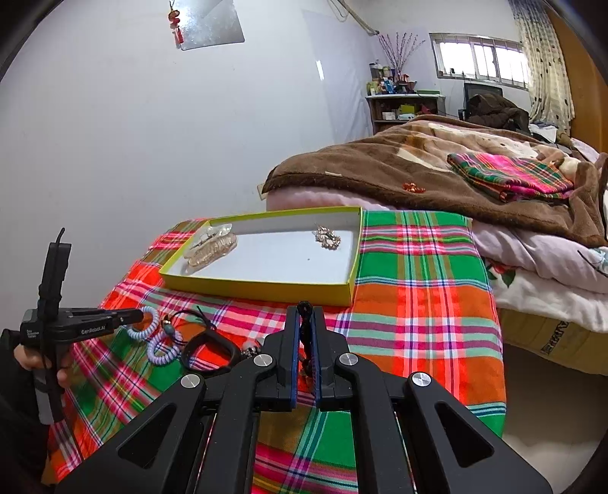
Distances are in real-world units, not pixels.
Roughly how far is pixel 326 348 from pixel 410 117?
2.338m

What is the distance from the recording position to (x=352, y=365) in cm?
7.4

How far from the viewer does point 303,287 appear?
22.3 cm

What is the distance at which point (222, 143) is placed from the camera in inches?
40.61

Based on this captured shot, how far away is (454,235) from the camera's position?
0.266m

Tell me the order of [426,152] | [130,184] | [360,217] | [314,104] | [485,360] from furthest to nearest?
1. [314,104]
2. [130,184]
3. [426,152]
4. [360,217]
5. [485,360]

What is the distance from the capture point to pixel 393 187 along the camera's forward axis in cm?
46.5

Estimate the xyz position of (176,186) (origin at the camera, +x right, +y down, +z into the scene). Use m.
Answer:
(-0.576, -0.313, 0.928)

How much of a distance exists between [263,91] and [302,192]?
100.5 cm

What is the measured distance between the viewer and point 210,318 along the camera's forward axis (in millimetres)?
251

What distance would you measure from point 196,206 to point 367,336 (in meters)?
1.062

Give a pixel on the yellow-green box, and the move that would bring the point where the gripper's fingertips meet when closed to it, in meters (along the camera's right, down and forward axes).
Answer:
(266, 287), offset (-0.038, -0.003, 0.108)

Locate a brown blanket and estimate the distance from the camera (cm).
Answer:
(399, 167), 54.0 cm

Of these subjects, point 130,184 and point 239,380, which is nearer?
point 239,380

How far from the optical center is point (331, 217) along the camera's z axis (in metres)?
0.335

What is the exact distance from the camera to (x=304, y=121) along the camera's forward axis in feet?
4.541

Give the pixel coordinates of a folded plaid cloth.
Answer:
[509,175]

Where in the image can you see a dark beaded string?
(305, 310)

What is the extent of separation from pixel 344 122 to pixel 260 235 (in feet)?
5.702

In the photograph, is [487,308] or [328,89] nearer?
[487,308]

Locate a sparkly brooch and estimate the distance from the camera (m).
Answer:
(328, 236), 0.320 m

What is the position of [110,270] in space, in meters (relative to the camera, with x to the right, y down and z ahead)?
(-0.840, 0.068, 0.770)
